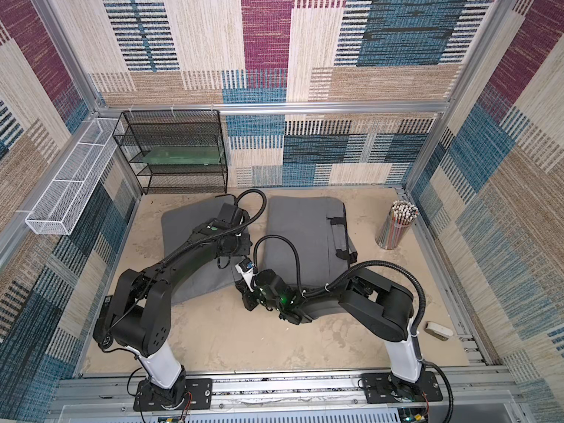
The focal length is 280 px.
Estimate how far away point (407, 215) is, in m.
0.900
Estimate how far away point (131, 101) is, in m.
0.943
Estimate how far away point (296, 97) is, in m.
0.953
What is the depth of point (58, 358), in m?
0.775
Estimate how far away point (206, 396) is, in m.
0.743
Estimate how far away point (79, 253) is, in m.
0.867
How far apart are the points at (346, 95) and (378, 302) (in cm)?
70.9
